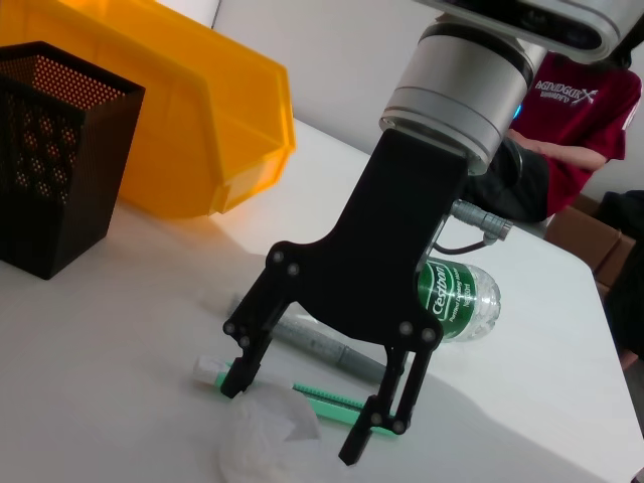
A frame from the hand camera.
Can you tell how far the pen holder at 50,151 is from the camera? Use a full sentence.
Along the camera's viewing axis, the pen holder at 50,151 is 32.1 cm out.
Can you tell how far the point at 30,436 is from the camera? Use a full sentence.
Along the camera's viewing axis, the point at 30,436 is 26.8 cm out.
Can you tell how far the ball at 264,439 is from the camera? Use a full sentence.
Along the camera's viewing axis, the ball at 264,439 is 28.6 cm out.
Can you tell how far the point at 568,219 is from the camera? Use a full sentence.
Along the camera's viewing axis, the point at 568,219 is 253.1 cm out.
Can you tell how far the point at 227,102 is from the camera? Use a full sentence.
Along the camera's viewing axis, the point at 227,102 is 53.7 cm out.
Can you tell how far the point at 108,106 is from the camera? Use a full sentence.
Along the camera's viewing axis, the point at 108,106 is 33.1 cm out.
